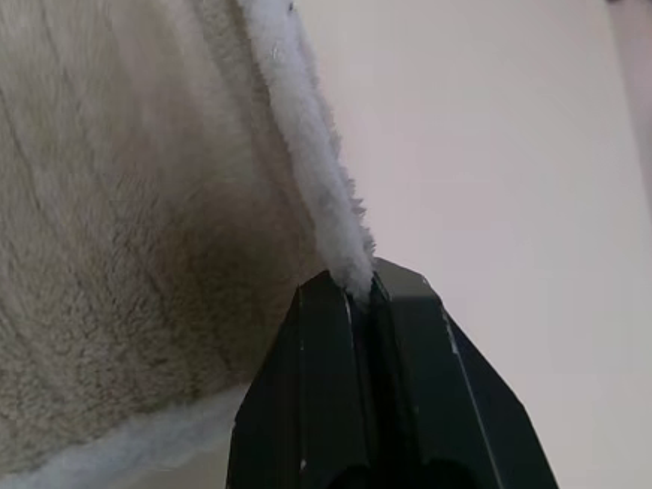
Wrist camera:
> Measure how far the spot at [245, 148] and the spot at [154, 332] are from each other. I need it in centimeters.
Straight line: 3.7 centimeters.
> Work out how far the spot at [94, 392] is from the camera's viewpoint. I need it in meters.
About 0.084 meters.
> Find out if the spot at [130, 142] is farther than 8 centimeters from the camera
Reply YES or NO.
YES
